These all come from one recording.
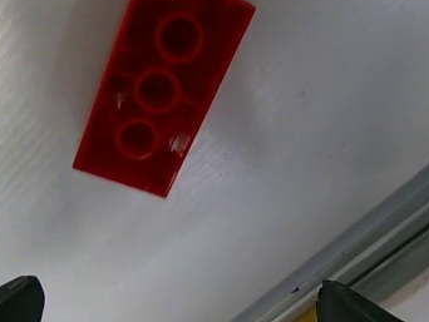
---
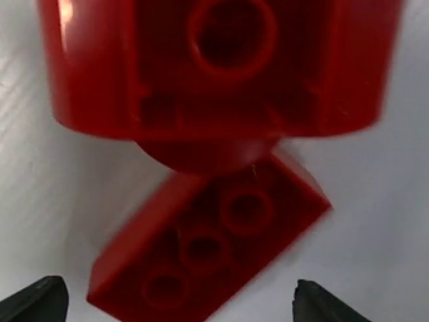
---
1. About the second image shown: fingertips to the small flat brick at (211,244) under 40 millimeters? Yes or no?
yes
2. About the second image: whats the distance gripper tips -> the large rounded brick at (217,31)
Close to 89 millimeters.
